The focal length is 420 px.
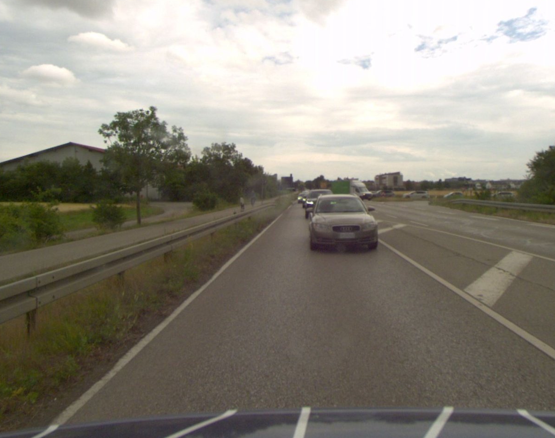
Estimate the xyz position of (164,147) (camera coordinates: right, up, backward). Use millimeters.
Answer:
(-6034, 3971, -23281)

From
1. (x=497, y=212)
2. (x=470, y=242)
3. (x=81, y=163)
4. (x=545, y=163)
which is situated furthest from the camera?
(x=81, y=163)

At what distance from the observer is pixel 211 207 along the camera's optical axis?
136 feet

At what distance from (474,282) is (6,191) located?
69480mm

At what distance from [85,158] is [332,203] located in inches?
2839

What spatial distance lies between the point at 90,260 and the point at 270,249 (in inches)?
188

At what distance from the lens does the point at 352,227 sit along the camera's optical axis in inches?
405

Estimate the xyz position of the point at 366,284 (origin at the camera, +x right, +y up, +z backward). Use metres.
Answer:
(1.60, -1.15, -7.36)

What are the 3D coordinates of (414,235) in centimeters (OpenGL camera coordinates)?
(484, -56, -1443)

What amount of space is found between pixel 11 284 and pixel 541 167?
31.6 meters

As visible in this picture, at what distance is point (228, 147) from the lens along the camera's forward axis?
5805 centimetres

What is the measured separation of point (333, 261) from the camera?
9831 millimetres

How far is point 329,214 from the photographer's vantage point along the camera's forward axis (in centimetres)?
1290

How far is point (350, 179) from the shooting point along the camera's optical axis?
66012 mm

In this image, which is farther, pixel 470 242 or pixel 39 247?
pixel 39 247

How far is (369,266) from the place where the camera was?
9077 millimetres

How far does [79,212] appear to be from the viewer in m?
40.7

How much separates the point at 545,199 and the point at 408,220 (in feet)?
25.4

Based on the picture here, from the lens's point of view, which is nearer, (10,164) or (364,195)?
(364,195)

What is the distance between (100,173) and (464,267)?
5939cm

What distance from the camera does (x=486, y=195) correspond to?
32.7 m

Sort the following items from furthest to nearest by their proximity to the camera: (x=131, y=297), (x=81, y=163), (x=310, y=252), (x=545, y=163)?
1. (x=81, y=163)
2. (x=545, y=163)
3. (x=310, y=252)
4. (x=131, y=297)

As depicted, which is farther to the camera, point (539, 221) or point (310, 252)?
point (539, 221)
